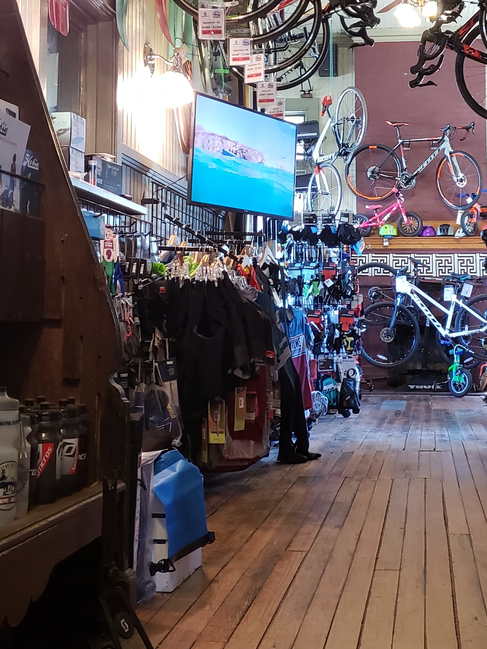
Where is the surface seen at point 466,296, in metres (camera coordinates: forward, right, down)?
(11.69, 2.96, -0.37)

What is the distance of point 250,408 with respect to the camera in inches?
209

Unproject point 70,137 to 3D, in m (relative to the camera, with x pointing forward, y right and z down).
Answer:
(4.08, -0.78, -0.85)

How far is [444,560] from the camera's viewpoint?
3.59m

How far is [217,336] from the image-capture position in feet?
16.1

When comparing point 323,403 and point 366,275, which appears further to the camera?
point 366,275

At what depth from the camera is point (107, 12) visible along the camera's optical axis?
16.7 feet

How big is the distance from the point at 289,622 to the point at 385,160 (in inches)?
424

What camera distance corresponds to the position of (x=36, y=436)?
2.33 metres

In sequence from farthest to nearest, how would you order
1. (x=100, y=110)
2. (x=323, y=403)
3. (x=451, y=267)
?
1. (x=451, y=267)
2. (x=323, y=403)
3. (x=100, y=110)

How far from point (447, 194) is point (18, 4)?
10.4m

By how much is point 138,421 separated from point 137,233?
8.17 ft

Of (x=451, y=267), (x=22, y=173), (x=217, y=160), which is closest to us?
(x=22, y=173)

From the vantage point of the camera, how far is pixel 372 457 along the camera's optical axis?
6.34 meters

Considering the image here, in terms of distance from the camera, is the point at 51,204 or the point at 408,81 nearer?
the point at 51,204

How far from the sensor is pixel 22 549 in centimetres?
204

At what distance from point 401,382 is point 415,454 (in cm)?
555

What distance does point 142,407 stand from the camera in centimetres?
335

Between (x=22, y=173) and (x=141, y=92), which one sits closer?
(x=22, y=173)

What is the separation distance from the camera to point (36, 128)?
8.61 feet

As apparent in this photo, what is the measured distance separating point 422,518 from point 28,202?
8.59 feet

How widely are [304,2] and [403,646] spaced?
16.0 feet

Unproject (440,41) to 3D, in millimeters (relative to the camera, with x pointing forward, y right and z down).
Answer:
(6998, 1616, -2327)
